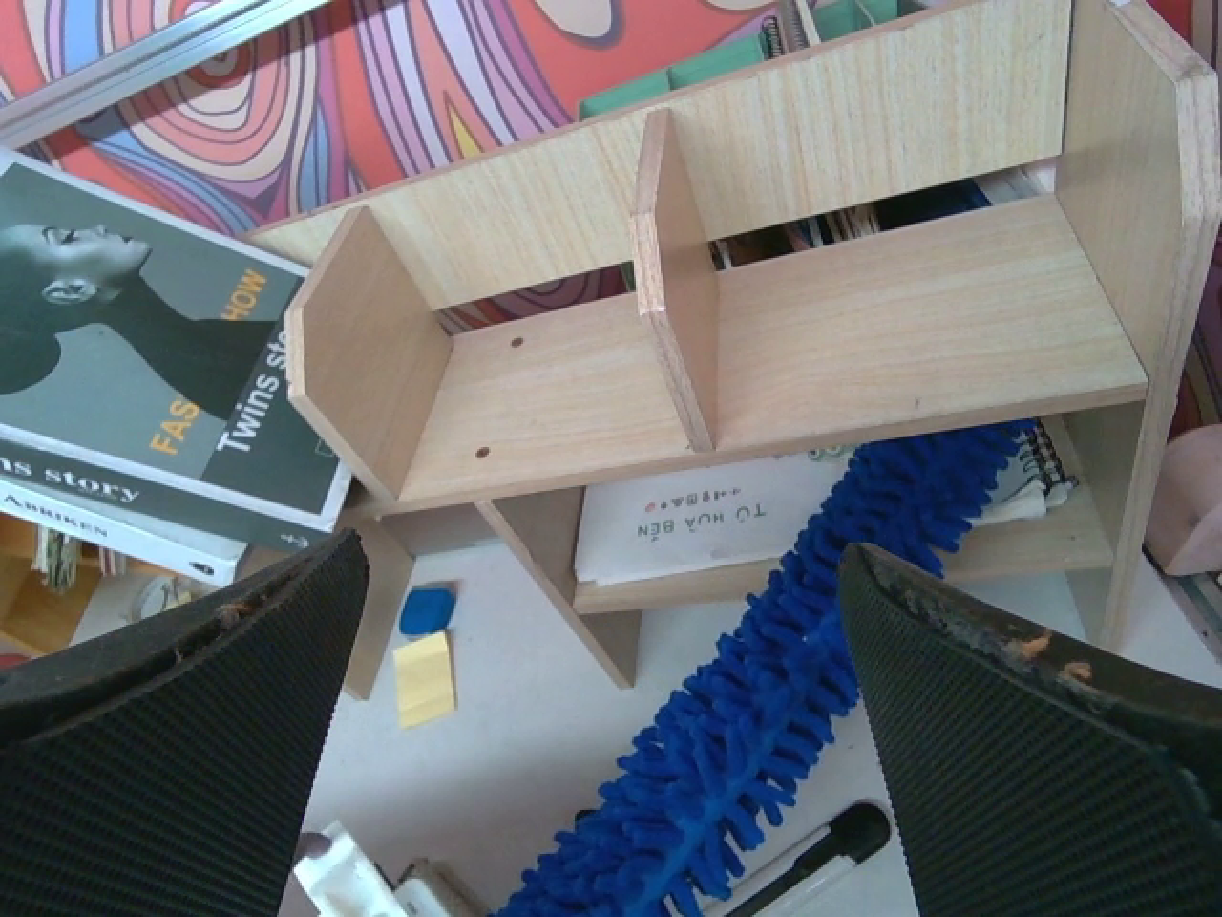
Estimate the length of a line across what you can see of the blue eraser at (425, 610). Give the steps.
Actual span ≈ 4.8 cm
Edges: (401, 610), (453, 610)
Apparent span = 453 - 401 = 52 px
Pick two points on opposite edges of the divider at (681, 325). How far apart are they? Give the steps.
Actual span ≈ 17.0 cm
Edges: (657, 109), (695, 449)
Apparent span = √((695 - 657)² + (449 - 109)²) = 342 px
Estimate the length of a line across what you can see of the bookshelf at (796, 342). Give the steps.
Actual span ≈ 38.5 cm
Edges: (292, 385), (1195, 309)
Apparent span = √((1195 - 292)² + (385 - 309)²) = 906 px
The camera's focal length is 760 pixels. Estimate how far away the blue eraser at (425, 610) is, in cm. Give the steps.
Depth = focal length × actual span / apparent span = 760 × 4.8 / 52 = 70.2 cm
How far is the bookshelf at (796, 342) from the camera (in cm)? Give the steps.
Depth = focal length × actual span / apparent span = 760 × 38.5 / 906 = 32.3 cm
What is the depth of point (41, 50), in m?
0.62
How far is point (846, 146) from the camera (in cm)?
38.1
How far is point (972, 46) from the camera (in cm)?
34.0
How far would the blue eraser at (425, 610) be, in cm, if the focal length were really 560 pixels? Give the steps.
Depth = focal length × actual span / apparent span = 560 × 4.8 / 52 = 51.7 cm
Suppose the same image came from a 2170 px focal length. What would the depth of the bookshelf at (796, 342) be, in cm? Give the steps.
Depth = focal length × actual span / apparent span = 2170 × 38.5 / 906 = 92.2 cm
